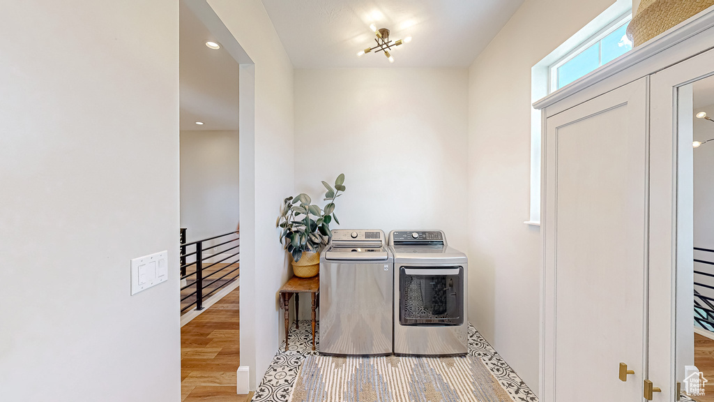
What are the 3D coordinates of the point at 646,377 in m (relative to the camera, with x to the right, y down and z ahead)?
(0.69, 0.42, 0.65)

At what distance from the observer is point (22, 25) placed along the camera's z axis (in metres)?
0.56

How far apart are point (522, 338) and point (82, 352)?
2.29 metres

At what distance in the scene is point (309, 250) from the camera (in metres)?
2.48

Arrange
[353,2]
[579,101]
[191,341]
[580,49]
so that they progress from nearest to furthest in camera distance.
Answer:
[579,101] → [580,49] → [353,2] → [191,341]

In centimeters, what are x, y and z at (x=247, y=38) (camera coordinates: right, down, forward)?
(-67, -100, 168)

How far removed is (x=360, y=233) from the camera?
2.76 meters

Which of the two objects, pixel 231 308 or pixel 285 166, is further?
pixel 231 308

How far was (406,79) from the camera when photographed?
2838mm

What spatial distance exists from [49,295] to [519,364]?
8.14 ft

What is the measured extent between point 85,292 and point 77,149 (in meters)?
0.35

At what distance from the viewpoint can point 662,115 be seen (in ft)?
2.01

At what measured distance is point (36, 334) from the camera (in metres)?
0.58

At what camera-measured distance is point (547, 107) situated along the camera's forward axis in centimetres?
100

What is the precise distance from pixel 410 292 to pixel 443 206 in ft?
3.42

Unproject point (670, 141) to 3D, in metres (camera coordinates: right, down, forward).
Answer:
(0.69, -0.13, 0.60)

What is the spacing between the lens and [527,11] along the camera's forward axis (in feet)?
6.09

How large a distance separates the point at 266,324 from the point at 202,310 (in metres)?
1.75

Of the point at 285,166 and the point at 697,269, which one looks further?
the point at 285,166

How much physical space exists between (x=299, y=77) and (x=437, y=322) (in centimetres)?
266

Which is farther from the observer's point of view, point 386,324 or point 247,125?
point 386,324

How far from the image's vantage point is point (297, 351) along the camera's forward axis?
2.28 metres

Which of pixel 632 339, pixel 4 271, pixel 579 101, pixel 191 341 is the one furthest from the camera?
pixel 191 341
